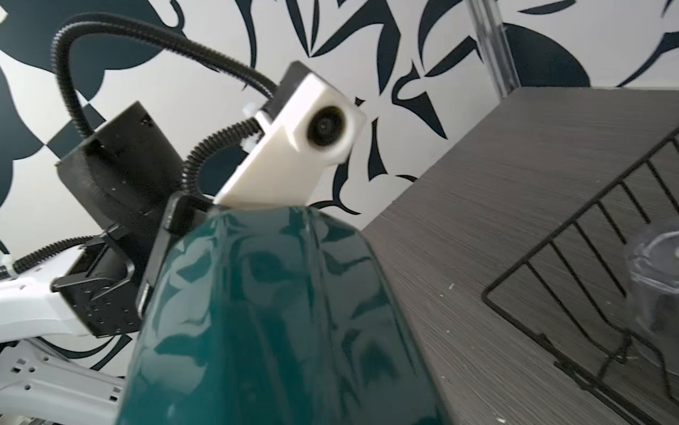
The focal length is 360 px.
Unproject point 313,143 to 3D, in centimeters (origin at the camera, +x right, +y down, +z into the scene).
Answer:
(-1.5, -3.2, 18.6)

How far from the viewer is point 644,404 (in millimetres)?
324

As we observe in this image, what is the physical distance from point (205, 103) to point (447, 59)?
0.477 m

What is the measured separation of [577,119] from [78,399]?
2.531 ft

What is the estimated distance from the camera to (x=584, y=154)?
56.4cm

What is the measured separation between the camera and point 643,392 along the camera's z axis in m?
0.331

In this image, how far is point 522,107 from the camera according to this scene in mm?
723

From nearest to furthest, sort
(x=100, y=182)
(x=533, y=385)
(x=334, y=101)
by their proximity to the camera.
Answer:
(x=334, y=101) → (x=100, y=182) → (x=533, y=385)

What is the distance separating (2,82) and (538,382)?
0.774 m

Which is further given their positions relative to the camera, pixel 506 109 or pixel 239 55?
pixel 506 109

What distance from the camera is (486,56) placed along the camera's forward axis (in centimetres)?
79.9

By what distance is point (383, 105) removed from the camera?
0.749 meters

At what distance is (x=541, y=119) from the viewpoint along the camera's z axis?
672 millimetres

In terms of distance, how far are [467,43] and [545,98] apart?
18.3 centimetres

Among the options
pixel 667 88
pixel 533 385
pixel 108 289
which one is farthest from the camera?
pixel 667 88

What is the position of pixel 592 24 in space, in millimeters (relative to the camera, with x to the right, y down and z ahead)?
(371, -259, 640)

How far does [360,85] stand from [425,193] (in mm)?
227

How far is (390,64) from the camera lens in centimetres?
73.1

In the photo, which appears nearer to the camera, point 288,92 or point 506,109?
point 288,92

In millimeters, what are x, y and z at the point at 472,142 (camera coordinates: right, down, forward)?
(237, -116, 728)

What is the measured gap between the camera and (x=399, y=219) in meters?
0.684

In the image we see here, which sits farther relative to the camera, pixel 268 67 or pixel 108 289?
pixel 268 67

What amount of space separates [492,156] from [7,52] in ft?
2.521
